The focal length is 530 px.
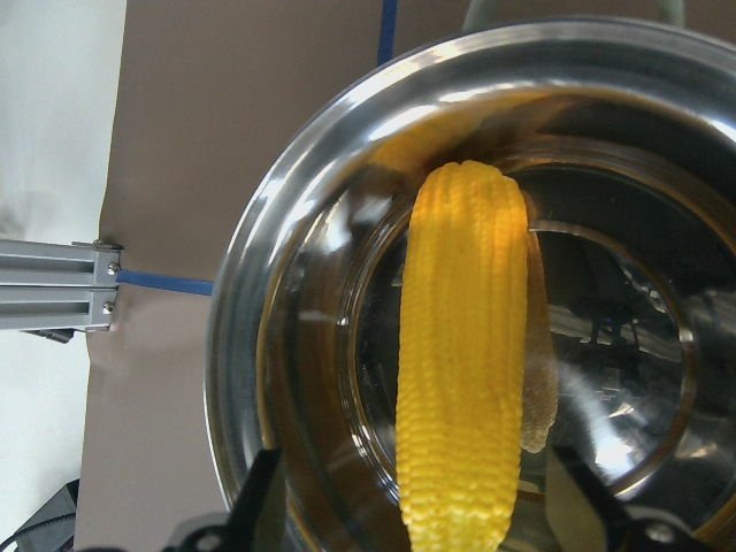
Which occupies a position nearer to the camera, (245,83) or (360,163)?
(360,163)

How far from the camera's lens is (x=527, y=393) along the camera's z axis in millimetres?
251

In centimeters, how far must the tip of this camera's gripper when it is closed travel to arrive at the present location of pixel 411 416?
5.2

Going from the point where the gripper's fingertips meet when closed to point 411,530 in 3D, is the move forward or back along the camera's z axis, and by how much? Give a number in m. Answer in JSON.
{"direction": "forward", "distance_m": 0.044}

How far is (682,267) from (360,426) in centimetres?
16.8

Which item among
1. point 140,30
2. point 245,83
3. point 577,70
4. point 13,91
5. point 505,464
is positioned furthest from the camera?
point 13,91

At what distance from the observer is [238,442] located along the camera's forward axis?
220 millimetres

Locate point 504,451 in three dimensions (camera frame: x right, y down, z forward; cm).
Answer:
(5.0, 6.7, 20.3)

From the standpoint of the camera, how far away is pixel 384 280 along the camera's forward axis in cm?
27.7

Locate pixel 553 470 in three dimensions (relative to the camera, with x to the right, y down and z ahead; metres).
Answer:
(0.052, 0.057, 0.153)

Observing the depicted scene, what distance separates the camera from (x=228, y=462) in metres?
0.216

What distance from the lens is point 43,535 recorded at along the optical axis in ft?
1.690

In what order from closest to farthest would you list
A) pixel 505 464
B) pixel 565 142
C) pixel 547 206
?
1. pixel 505 464
2. pixel 565 142
3. pixel 547 206

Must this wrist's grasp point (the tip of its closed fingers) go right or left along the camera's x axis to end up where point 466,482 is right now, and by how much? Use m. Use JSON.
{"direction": "right", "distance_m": 0.023}

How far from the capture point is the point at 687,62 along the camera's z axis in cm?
15.6

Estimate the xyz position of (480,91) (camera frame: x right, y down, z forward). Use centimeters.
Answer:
(3.8, -6.5, 18.9)

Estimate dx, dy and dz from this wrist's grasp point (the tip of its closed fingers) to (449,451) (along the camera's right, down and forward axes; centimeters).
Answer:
(1.7, 0.9, 4.2)

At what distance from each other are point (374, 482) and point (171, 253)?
236mm

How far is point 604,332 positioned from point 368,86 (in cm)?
15.2

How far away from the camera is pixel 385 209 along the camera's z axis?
0.253 meters

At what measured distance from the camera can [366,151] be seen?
0.212 meters

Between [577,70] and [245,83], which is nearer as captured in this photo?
[577,70]

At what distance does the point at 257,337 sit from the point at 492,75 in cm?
13.9

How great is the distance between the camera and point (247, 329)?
226 millimetres

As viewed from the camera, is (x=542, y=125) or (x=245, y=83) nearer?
(x=542, y=125)

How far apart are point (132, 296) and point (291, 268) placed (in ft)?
0.776

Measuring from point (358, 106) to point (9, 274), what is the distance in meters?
0.288
